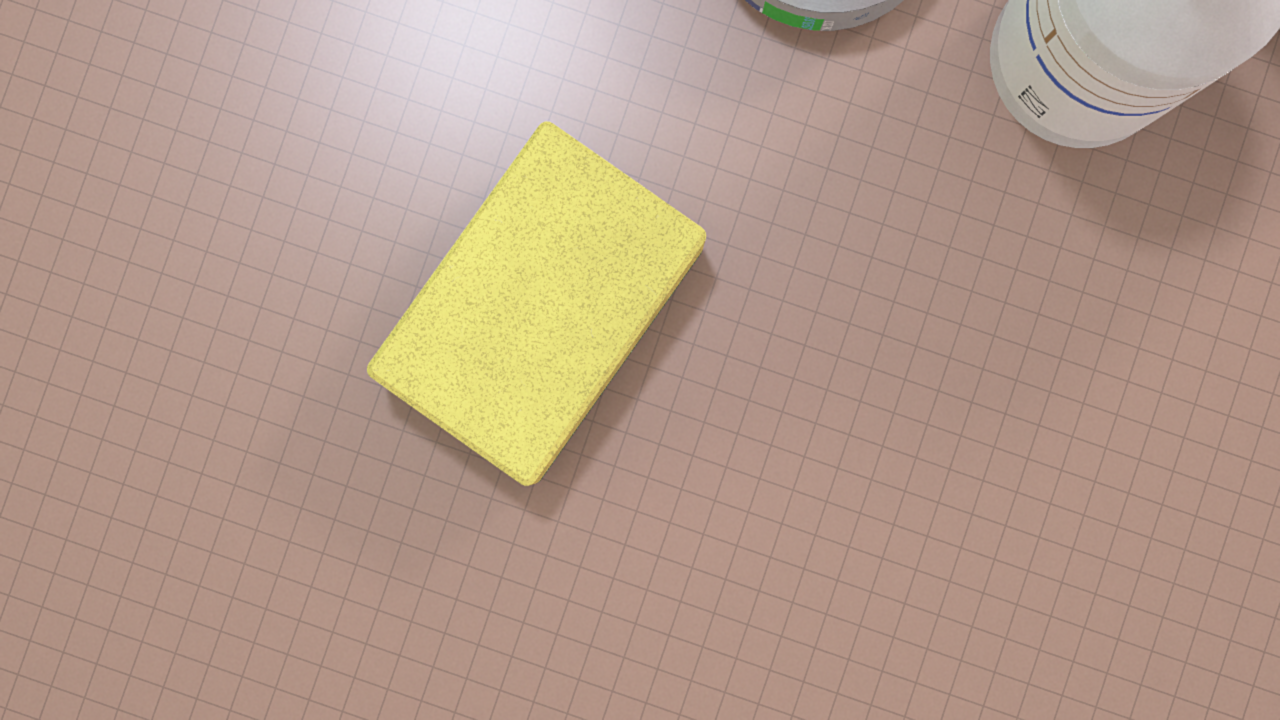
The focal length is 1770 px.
<question>Depth of the spot at pixel (1066, 100) from the viewer?
A. 319 millimeters
B. 175 millimeters
C. 582 millimeters
D. 1062 millimeters</question>
<answer>C</answer>
<question>Depth of the spot at pixel (143, 0) from the viewer?
A. 327 millimeters
B. 167 millimeters
C. 641 millimeters
D. 86 millimeters</question>
<answer>C</answer>
<question>Depth of the spot at pixel (1129, 127) from the viewer?
A. 599 millimeters
B. 293 millimeters</question>
<answer>A</answer>
<question>Depth of the sponge at (538, 304) from the viewer?
A. 595 millimeters
B. 860 millimeters</question>
<answer>A</answer>
<question>Depth of the spot at pixel (63, 528) from the viewer?
A. 359 millimeters
B. 631 millimeters</question>
<answer>B</answer>
<question>Depth of the spot at pixel (1076, 46) from the viewer?
A. 537 millimeters
B. 1168 millimeters</question>
<answer>A</answer>
